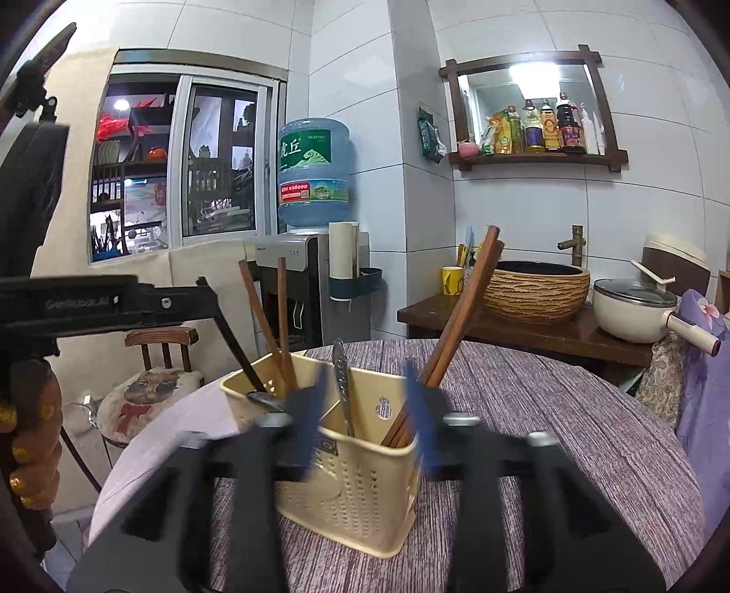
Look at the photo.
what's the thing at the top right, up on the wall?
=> It's a wood-framed mirror with a shelf holding several bottles.
Tell me how far into the scene the metal spoon at 342,383 sits, measured from the camera. (Unit: cm) A rough figure will do.
=> ~19 centimeters
From the viewpoint of this shot, is the point at 267,400 under 30 centimeters away? Yes or no?
=> yes
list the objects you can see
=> A cream utensil basket with chopsticks and metal utensils, a round table, a water dispenser with a blue bottle, a paper towel roll, a woven basin with a tap, a white pot with a lid, a mirror with bottles on its shelf, a wooden chair, a window, and black gripper parts with a hand.
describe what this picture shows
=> A wide-angle view of a tiled kitchen or dining area where gripper jaws are in front of a cream basket of chopsticks and utensils on a round table, with a hand and another black device at the left.
Work out which of the spot at pixel 254,179 and the spot at pixel 336,482 is closer to the camera.
=> the spot at pixel 336,482
Is the spot at pixel 600,231 nearer the camera than the spot at pixel 222,143 is? Yes or no?
=> yes
